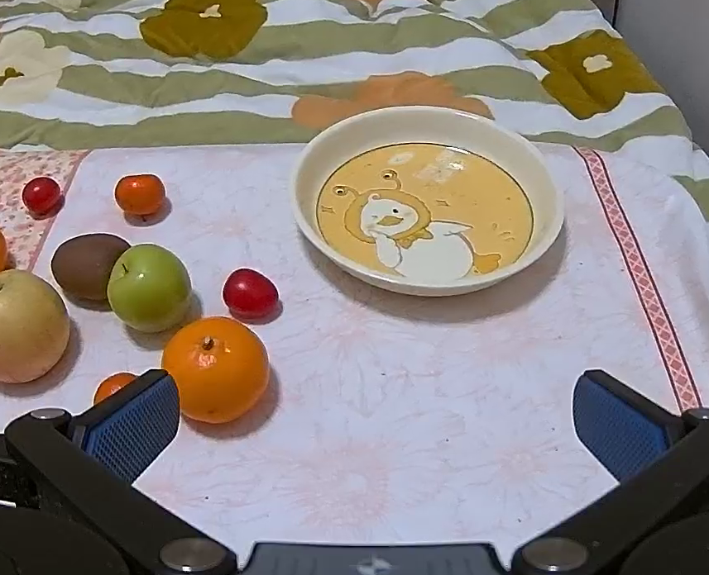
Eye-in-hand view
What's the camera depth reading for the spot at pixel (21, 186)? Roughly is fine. about 49 cm
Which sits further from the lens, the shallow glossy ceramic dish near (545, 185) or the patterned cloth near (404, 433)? the shallow glossy ceramic dish
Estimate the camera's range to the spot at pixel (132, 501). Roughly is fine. about 7 cm
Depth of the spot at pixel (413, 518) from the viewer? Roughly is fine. about 31 cm
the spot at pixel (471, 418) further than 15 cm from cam yes
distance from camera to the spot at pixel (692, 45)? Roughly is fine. about 106 cm
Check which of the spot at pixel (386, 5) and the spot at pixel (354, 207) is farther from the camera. the spot at pixel (386, 5)
